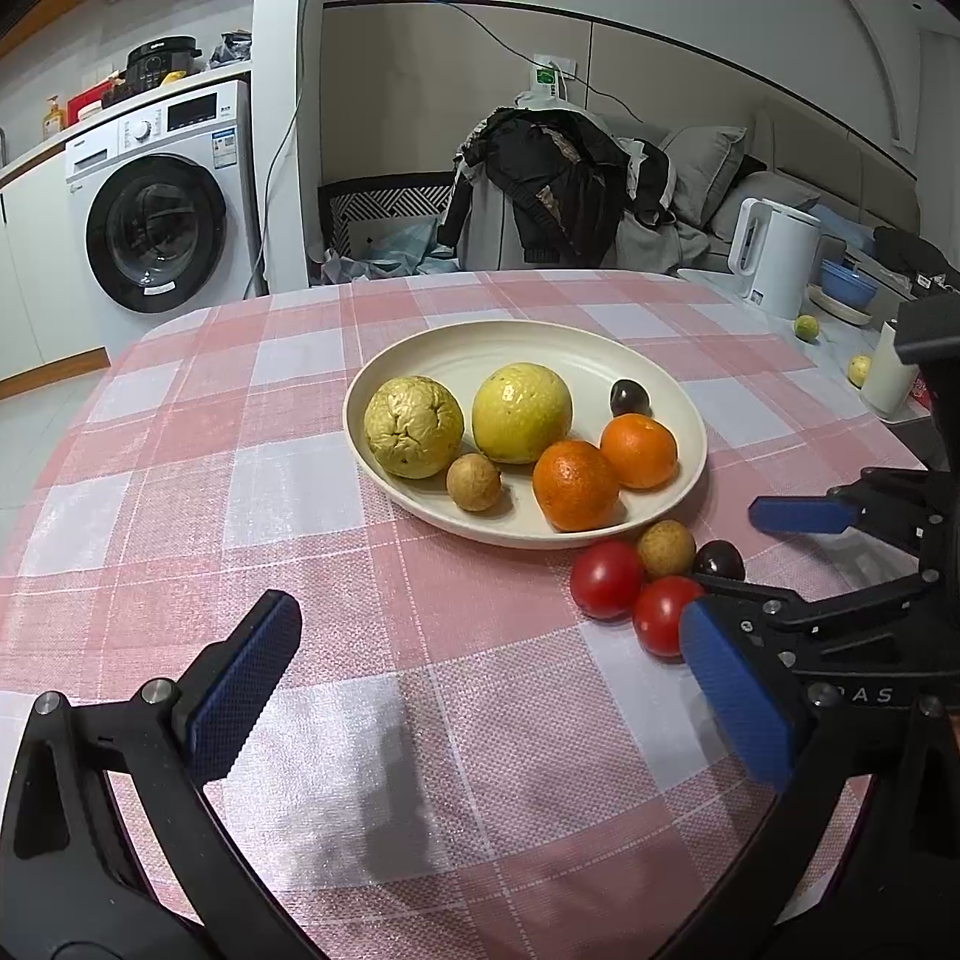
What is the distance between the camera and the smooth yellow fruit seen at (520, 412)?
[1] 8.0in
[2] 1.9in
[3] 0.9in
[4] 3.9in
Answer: [1] 8.0in
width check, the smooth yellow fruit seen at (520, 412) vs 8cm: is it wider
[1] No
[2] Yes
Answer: [1] No
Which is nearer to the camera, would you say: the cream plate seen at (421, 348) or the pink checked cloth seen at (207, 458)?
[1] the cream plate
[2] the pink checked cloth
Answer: [2] the pink checked cloth
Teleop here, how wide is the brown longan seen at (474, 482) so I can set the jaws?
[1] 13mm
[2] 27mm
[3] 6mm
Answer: [2] 27mm
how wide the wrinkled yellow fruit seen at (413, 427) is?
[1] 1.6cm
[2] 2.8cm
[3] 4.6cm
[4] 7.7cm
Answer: [3] 4.6cm
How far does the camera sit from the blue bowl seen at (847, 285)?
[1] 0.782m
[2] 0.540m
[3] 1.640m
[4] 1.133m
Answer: [1] 0.782m
